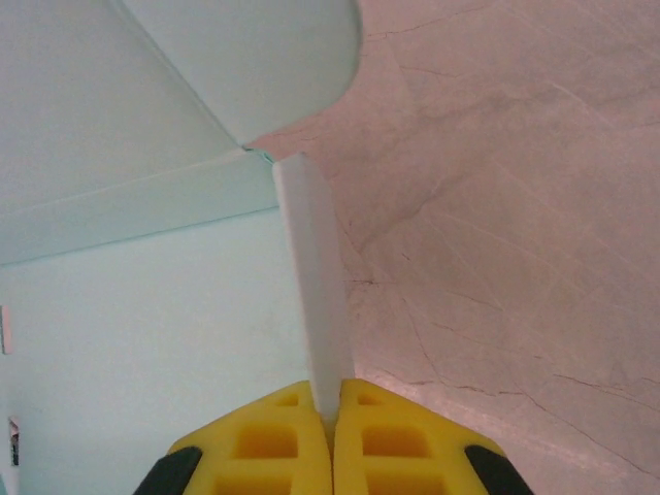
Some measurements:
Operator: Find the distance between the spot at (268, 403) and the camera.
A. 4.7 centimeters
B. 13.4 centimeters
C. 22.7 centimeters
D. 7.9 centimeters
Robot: D.
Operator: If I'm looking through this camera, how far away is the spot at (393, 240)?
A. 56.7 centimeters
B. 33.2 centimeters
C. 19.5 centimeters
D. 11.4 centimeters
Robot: C.
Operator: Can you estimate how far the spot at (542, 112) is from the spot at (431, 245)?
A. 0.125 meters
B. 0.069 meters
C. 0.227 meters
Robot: B.
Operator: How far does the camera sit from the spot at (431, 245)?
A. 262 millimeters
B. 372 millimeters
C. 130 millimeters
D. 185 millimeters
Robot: D.
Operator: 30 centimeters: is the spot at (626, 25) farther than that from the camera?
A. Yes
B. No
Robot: B.
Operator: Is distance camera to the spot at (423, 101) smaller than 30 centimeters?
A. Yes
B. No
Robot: A.
